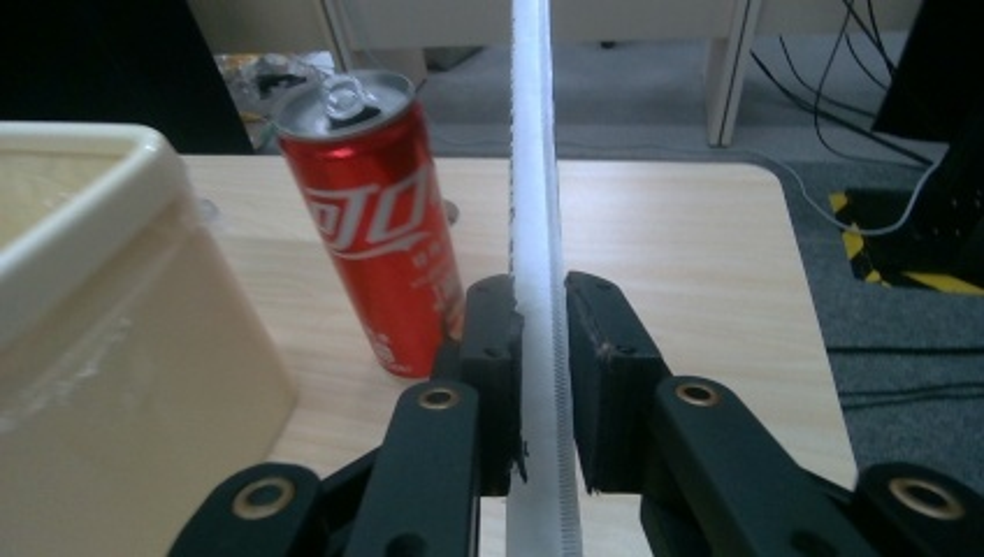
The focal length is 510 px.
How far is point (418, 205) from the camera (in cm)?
20.4
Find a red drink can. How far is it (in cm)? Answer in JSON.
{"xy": [372, 221], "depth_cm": 19.6}
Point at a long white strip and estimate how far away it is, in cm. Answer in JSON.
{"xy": [537, 277], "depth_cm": 10.0}
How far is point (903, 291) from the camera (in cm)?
108.8
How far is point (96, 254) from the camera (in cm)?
15.4
